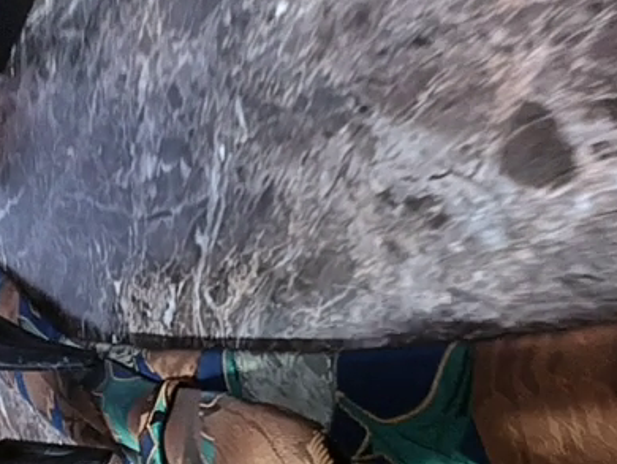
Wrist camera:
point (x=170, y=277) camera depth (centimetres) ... 17.9
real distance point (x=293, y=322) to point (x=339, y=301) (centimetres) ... 1.7
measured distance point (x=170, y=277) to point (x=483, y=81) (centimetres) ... 12.1
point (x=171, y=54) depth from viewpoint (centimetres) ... 17.2
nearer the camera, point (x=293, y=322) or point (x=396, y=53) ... point (x=396, y=53)
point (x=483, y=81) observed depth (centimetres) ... 10.1
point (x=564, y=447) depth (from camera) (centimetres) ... 8.7
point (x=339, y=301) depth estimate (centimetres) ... 13.0
